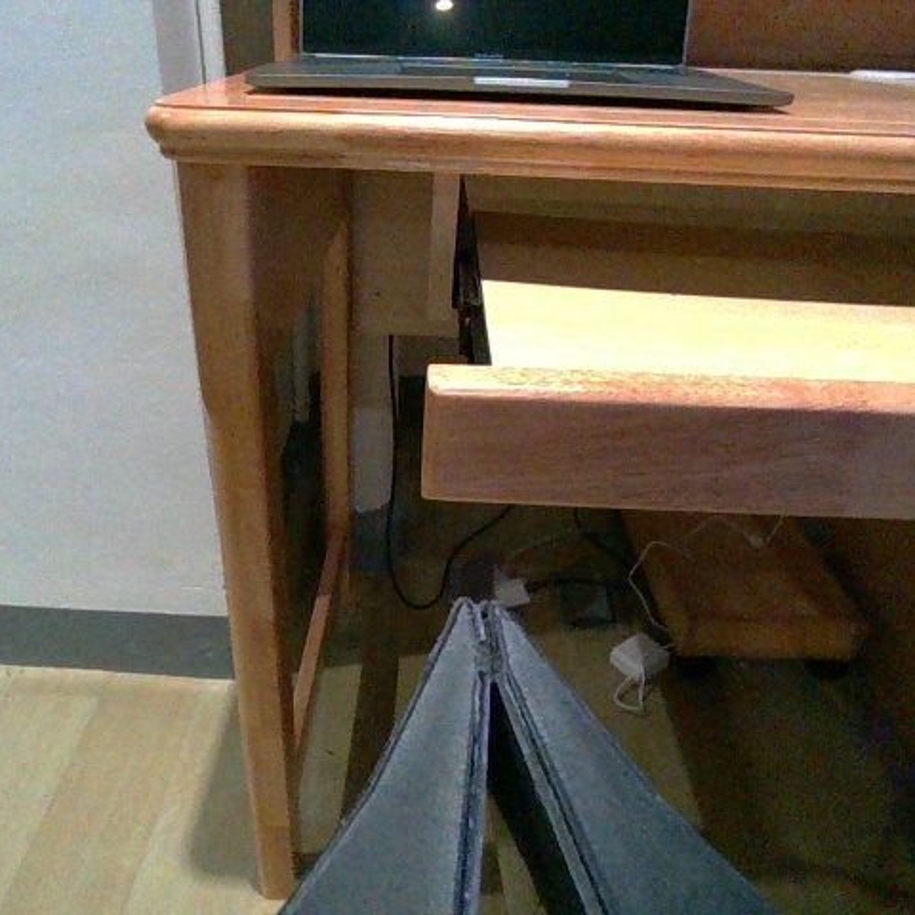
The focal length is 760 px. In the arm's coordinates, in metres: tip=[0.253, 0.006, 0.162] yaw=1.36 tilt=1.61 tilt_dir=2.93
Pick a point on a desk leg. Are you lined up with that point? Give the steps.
Desk leg: at (239, 517)
Going straight down, the gripper lands at: (446, 906)
Offset right in the image: about -0.112 m
Offset up in the image: about 0.358 m
Image right, in the arm's axes = (cos(yaw), sin(yaw)) = (cos(1.36), sin(1.36)) = (0.209, 0.978)
Image up, in the arm's axes = (-sin(yaw), cos(yaw)) = (-0.978, 0.209)
Move = offset right * image right + offset up * image up = -0.112 * (0.209, 0.978) + 0.358 * (-0.978, 0.209) = (-0.374, -0.035) m
Target = tip + move = (0.253, 0.006) + (-0.374, -0.035) = (-0.121, -0.029) m
Distance to move = sqrt((-0.374)^2 + (-0.035)^2) = 0.376 m
Lined up (within 0.02 m)? 0.376 >= 0.02, so no
